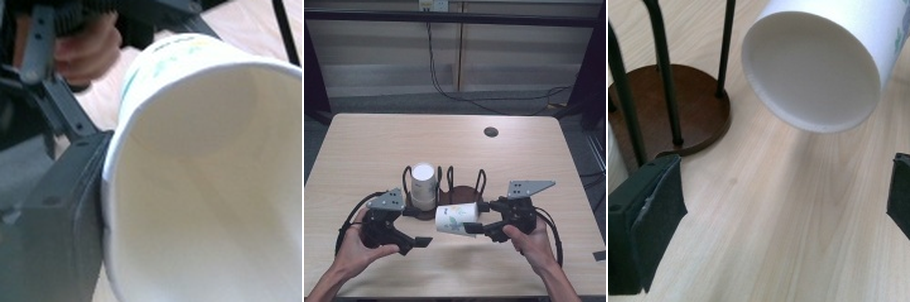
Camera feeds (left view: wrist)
**Question:** need distance the cup @ <225, 219> to pixel <256, 0>
**Answer:** Approximately 454mm.

**Question:** Using depth, how far is pixel <154, 219> from pixel <171, 280>?
**Answer:** Approximately 18mm.

**Question:** Depth estimate for the cup @ <225, 219>, please.
**Answer:** Approximately 116mm.

**Question:** Is it the case that pixel <167, 10> is closer to the camera than pixel <171, 280>? Return a boolean.
**Answer:** False

